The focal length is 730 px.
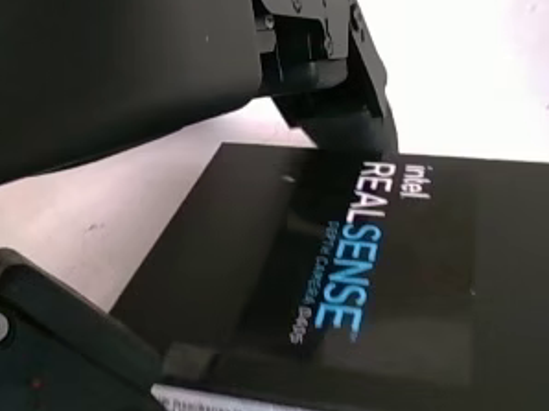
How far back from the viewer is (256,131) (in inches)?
9.94

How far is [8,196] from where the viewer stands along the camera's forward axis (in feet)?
0.814

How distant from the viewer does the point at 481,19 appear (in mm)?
266

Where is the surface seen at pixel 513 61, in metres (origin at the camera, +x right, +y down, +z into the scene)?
(0.078, -0.047, 0.253)

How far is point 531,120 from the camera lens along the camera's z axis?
9.41 inches

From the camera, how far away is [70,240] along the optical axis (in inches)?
9.25

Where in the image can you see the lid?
[422,321]

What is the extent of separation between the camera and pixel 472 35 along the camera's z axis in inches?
10.31

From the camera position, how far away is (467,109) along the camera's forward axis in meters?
0.245

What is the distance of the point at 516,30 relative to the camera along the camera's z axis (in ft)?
0.855
